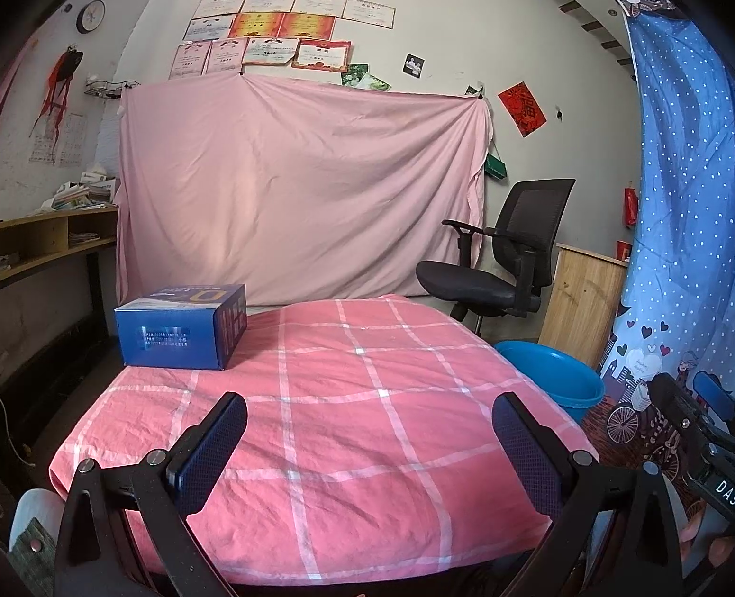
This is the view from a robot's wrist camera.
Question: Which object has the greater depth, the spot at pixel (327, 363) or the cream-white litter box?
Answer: not in frame

Question: Find the real distance, not the image one, between the spot at pixel (275, 128) and the blue rectangular cardboard box at pixel (183, 326). (in meters)
Answer: 1.174

Question: The spot at pixel (182, 108) from the spot at pixel (534, 161), distance in meters?
Answer: 1.982

Question: what depth is the light wooden cabinet at pixel (583, 300) at
(in meters)
Answer: 0.761

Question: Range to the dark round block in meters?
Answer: no dark round block in this image

